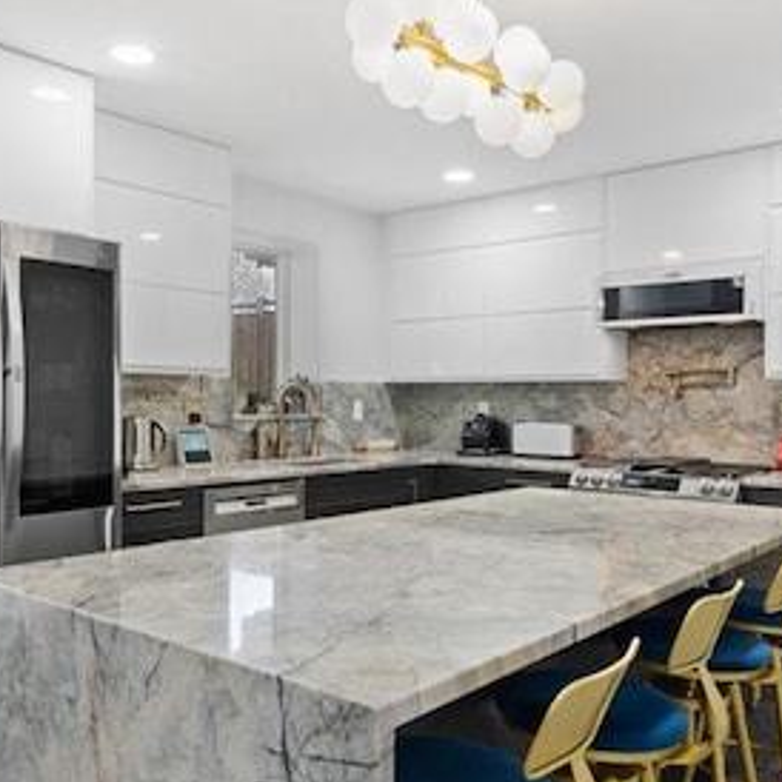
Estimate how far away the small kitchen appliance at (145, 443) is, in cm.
435.9
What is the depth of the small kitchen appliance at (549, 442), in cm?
518.8
